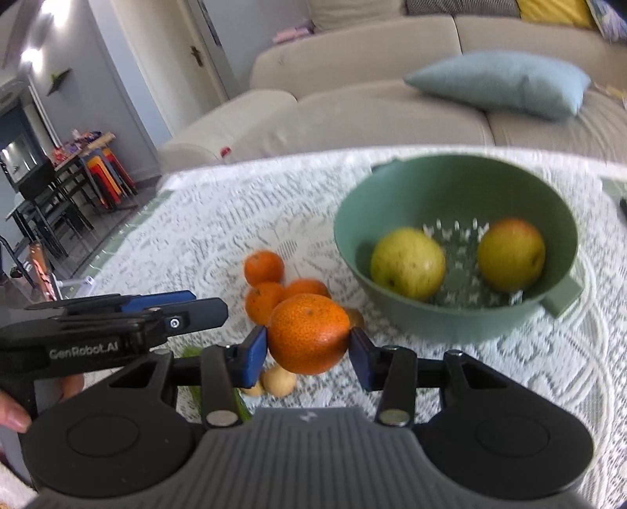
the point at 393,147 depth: 19.2 inches
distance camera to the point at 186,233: 19.0 inches
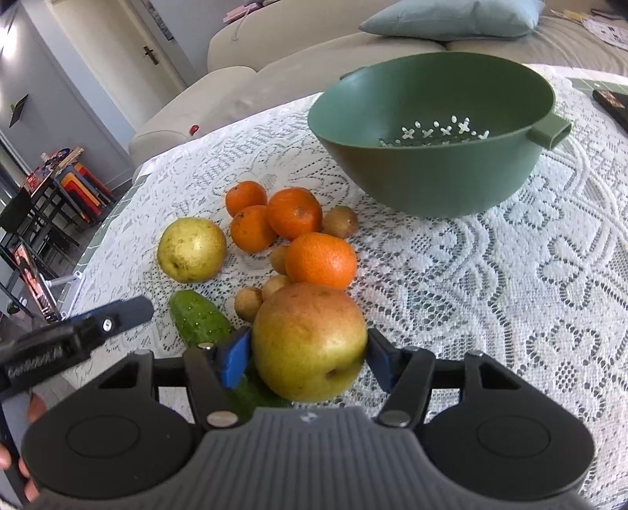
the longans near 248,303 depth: 8.0 inches
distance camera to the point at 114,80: 68.6 inches
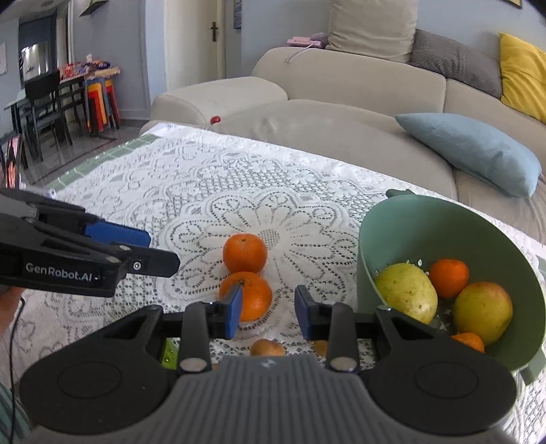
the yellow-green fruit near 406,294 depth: 6.4 inches
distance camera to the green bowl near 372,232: 8.2 inches
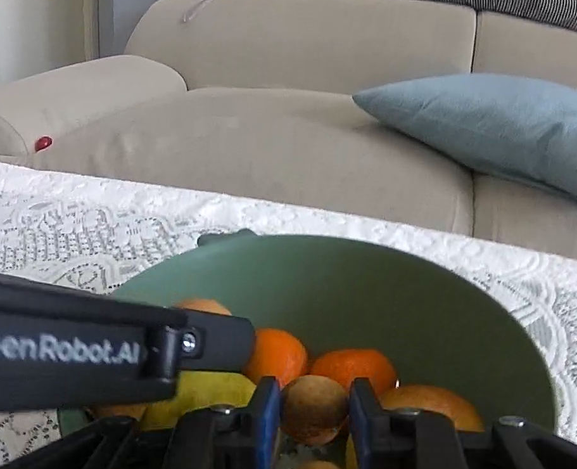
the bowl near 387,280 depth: 9.8 inches
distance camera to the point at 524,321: 12.9 inches
